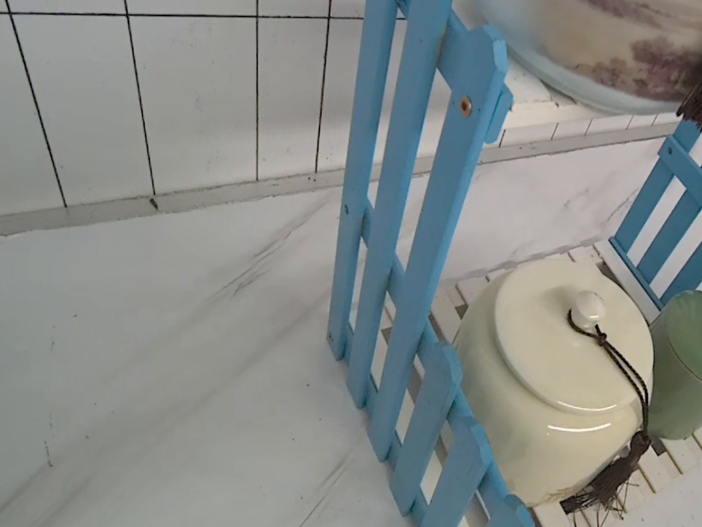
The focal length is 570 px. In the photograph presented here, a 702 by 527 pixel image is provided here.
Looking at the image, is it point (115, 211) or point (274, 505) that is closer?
point (274, 505)

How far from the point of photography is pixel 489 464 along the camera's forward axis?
24.8cm

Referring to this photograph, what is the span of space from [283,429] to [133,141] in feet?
0.762

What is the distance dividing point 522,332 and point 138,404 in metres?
0.242

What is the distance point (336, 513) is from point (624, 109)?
290mm

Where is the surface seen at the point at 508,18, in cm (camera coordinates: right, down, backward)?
(5.4, -7.9, -19.0)

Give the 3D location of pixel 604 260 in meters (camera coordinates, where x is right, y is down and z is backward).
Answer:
(0.249, -0.002, -0.524)

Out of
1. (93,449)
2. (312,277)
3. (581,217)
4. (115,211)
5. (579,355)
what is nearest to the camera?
(579,355)

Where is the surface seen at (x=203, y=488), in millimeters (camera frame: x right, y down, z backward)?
(-77, 123, -382)

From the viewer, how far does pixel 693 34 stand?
0.156m

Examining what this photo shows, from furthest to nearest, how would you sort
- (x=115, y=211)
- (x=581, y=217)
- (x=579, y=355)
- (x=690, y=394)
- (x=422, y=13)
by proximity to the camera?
(x=581, y=217) → (x=115, y=211) → (x=690, y=394) → (x=579, y=355) → (x=422, y=13)

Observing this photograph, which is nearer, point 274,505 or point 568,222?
point 274,505

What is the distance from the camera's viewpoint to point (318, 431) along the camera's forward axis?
0.406 metres

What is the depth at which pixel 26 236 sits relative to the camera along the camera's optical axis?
1.555 ft

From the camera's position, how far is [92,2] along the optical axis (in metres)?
0.415

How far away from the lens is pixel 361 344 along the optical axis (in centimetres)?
37.8

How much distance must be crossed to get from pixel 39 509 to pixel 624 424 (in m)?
0.315

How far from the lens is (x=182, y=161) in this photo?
1.689 feet

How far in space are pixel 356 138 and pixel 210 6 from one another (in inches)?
7.36

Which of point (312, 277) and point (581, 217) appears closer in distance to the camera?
point (312, 277)

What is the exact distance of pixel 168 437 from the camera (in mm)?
398

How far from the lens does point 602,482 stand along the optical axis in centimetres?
34.7

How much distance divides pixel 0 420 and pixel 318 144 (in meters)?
0.281
